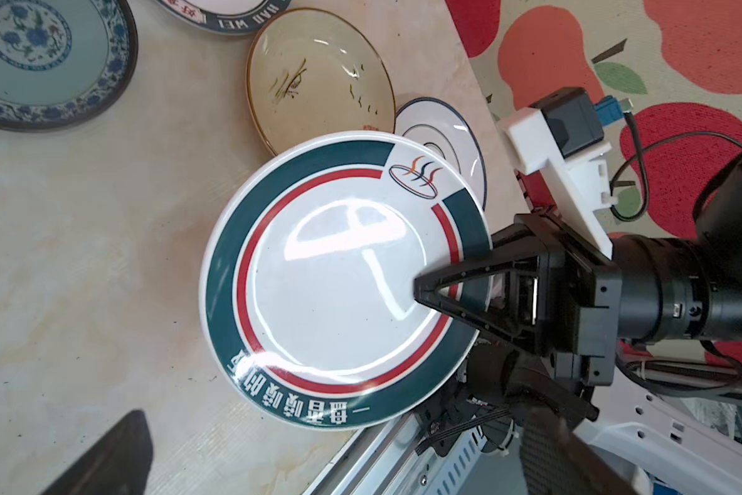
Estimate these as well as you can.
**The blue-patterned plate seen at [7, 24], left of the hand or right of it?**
Left

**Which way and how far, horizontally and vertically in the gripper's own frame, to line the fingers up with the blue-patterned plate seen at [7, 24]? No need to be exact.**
Left 24 centimeters / up 5 centimeters

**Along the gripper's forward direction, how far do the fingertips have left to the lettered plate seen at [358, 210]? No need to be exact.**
16 centimeters

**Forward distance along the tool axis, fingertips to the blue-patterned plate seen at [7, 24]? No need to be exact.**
27 centimeters

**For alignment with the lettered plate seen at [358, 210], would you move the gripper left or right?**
Right

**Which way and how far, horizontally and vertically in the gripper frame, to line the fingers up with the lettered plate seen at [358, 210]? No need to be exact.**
Right 1 centimeter / down 4 centimeters

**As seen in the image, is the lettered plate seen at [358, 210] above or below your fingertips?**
Above

